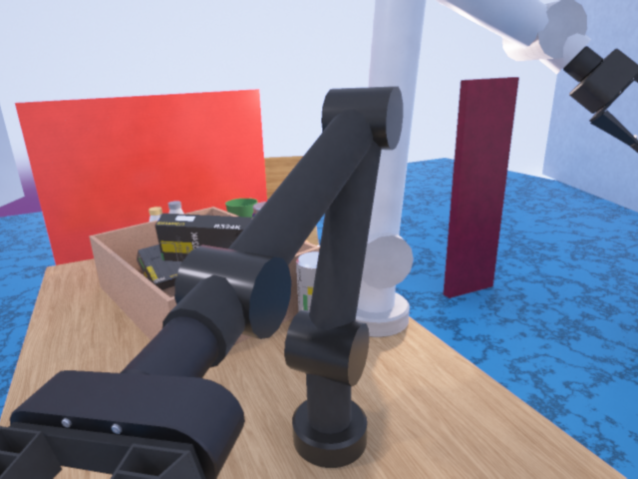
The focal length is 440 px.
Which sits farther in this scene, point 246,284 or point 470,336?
point 470,336

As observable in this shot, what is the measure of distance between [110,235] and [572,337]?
7.161 ft

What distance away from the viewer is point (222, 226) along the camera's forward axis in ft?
2.590

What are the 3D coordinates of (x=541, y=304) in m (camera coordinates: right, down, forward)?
(1.240, 0.366, 2.523)

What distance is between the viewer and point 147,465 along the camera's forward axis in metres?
0.207

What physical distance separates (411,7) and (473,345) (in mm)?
1873

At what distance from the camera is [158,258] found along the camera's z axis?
35.88 inches

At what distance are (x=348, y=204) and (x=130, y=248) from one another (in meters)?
0.673

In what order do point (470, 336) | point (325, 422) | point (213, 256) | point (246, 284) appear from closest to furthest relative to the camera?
point (246, 284) < point (213, 256) < point (325, 422) < point (470, 336)

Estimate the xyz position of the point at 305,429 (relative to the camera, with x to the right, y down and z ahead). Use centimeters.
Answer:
(-1.6, 21.9, 50.2)

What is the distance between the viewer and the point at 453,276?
8.403 ft

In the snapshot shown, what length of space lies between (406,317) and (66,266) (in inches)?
32.87

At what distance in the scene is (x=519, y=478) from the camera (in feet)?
1.586

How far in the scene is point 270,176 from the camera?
7.941 ft

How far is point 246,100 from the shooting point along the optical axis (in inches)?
53.05

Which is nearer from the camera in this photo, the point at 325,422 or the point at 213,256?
the point at 213,256

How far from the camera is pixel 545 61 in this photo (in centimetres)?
81.4

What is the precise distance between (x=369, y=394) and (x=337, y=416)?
12.9cm

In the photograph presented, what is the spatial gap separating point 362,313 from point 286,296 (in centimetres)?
38.8

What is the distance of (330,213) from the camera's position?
47.8 cm

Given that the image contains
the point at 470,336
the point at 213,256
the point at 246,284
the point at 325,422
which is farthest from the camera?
the point at 470,336

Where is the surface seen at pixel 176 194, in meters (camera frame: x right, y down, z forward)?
(-0.446, -0.141, 1.339)

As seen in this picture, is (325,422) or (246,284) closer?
(246,284)
